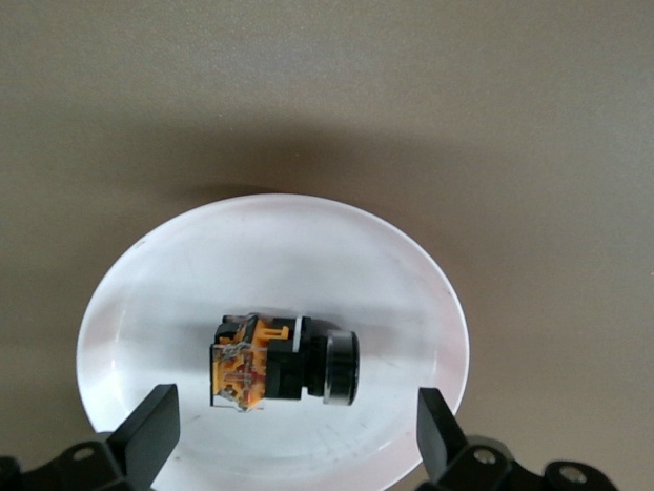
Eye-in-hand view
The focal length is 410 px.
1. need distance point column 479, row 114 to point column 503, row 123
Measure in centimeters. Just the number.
1.2
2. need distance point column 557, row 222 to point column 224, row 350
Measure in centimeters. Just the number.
17.0
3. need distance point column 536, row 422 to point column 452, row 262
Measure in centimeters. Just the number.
12.3
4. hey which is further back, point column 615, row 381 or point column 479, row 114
point column 615, row 381
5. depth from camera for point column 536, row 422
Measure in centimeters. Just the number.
24.1
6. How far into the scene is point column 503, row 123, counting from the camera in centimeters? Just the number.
18.1
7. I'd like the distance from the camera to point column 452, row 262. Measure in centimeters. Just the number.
20.2
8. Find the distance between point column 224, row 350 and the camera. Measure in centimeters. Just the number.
17.6
